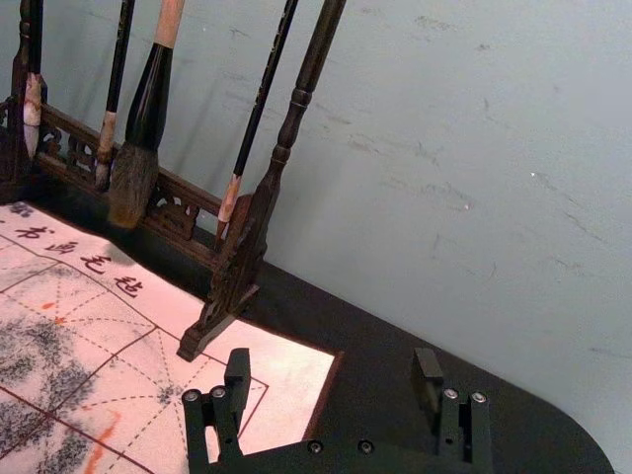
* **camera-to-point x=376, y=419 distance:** 30.5 cm.
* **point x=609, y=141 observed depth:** 31.8 cm.
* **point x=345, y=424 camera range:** 29.0 cm.
